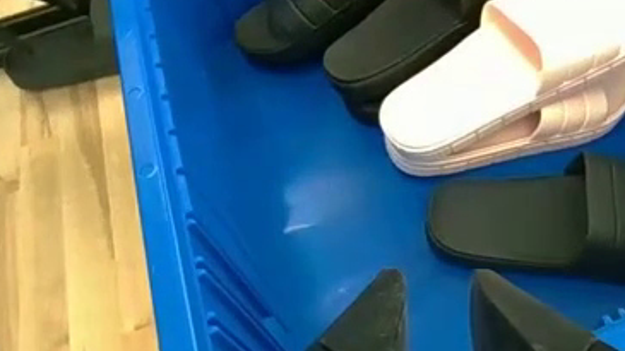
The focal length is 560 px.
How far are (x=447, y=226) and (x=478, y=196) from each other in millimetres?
38

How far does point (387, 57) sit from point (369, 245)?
175 millimetres

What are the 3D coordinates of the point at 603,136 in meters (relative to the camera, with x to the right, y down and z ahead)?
(0.274, -0.038, 0.493)

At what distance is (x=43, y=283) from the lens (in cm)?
55.1

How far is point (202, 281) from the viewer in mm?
284

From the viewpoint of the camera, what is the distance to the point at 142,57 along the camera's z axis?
0.377 meters

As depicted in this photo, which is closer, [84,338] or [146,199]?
[146,199]

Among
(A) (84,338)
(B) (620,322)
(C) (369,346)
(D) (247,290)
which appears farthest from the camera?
(A) (84,338)

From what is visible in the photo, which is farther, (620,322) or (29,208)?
(29,208)

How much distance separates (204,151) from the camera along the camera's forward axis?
1.322ft

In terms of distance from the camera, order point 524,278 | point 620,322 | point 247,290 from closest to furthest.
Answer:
1. point 620,322
2. point 247,290
3. point 524,278

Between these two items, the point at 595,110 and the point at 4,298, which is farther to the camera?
the point at 4,298

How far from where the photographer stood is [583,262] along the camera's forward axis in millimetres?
398

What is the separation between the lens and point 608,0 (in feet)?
1.407

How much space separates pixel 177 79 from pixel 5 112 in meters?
0.405

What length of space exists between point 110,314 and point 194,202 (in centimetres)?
25.0

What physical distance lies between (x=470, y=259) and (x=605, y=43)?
0.202 metres

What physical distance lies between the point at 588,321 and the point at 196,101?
347 millimetres

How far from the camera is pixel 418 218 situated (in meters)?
0.488

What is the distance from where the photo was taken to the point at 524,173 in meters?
0.487

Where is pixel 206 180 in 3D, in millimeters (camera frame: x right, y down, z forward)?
(-67, 4, 375)

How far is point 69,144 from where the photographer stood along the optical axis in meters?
0.657

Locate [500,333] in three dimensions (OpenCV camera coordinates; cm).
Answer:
(2.9, 2.5, 8.3)
